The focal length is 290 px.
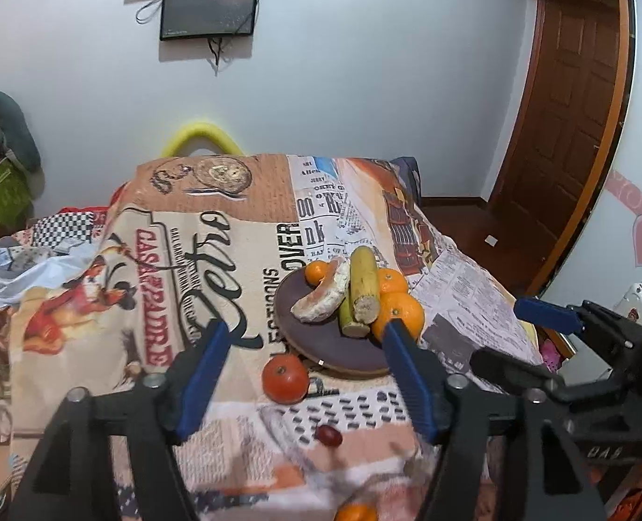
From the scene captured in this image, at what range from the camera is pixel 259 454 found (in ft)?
0.721

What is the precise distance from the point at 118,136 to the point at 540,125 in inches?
99.60

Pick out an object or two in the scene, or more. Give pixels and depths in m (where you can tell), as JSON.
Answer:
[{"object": "small mandarin", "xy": [317, 271], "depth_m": 0.390}, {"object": "wooden door", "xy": [574, 111]}, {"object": "tablecloth", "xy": [222, 238], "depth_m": 0.440}, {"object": "yellow corn cob", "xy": [363, 287], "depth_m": 0.325}, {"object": "red-orange tomato-like fruit", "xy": [285, 378], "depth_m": 0.256}, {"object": "dark round plate", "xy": [335, 350], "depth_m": 0.325}]

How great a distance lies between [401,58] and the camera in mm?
1198

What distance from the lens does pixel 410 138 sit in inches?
61.01

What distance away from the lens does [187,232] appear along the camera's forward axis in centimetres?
43.9

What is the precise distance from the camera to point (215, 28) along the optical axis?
805 mm

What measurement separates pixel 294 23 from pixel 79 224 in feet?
3.826

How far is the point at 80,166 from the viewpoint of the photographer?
0.973 meters

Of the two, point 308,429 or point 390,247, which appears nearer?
point 308,429

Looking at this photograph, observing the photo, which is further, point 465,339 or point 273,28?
point 273,28

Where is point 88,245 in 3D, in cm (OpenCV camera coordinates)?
(-58.1, -3.2, 54.8)

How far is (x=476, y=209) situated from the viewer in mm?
2069

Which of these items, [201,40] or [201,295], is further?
[201,40]

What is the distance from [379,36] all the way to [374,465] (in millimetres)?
1585

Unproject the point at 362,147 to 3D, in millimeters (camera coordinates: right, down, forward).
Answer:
(230, -619, 1491)

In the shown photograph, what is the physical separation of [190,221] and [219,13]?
97.2cm

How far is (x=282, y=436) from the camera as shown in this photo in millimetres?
239
